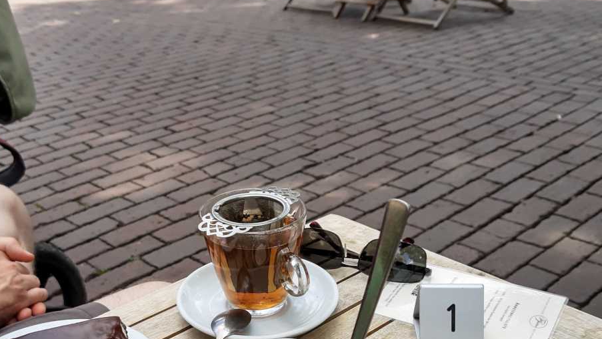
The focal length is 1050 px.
distance from the printed paper receipt @ <501, 309> to the tea saucer @ <260, 329> ... 189 mm
